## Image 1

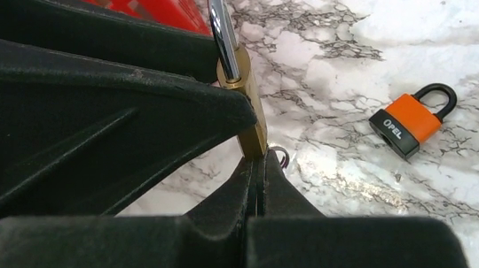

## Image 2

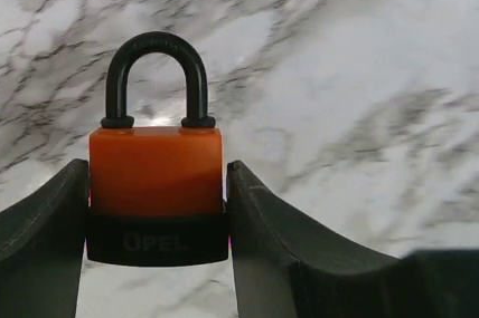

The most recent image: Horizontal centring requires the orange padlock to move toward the right.
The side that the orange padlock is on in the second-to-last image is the right.
